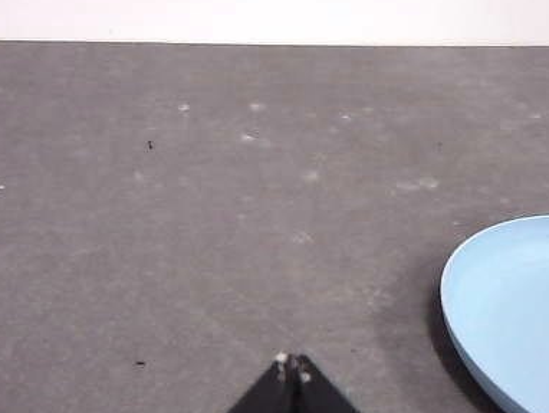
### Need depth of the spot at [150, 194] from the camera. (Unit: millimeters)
about 446 mm

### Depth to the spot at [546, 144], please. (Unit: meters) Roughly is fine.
about 0.56 m

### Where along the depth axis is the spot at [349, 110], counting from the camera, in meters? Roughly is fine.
about 0.61 m

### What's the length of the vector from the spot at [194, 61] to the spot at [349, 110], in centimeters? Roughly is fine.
about 20 cm

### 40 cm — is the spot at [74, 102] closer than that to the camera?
no

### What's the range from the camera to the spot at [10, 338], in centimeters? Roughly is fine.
about 31 cm

